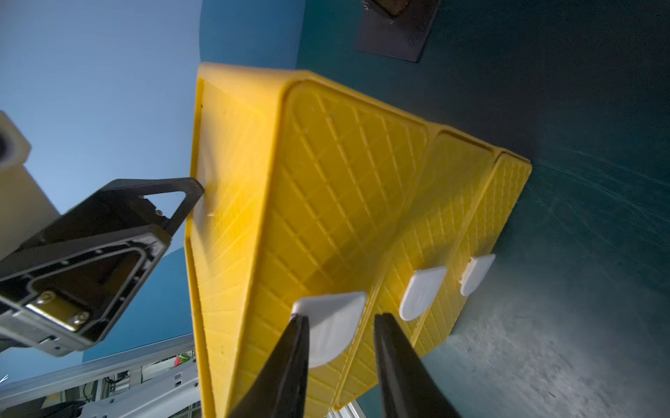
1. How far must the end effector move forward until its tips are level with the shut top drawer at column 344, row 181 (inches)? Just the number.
0.7
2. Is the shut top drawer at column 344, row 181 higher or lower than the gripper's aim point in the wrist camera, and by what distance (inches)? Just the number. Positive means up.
2.2
